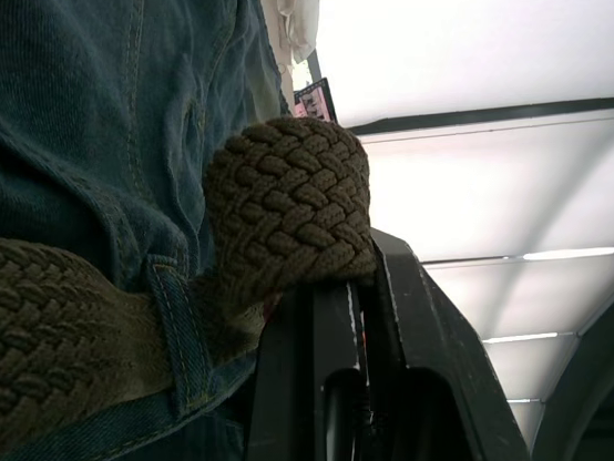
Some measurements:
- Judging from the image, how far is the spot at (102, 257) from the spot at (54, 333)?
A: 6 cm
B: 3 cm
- A: 6 cm
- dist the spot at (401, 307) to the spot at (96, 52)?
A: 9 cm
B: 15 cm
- B: 15 cm
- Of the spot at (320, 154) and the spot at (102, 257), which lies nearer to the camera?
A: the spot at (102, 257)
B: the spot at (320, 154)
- B: the spot at (320, 154)
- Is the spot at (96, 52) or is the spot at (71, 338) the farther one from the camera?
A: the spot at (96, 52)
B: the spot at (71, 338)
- A: the spot at (96, 52)
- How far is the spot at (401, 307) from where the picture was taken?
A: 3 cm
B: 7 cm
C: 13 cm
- B: 7 cm
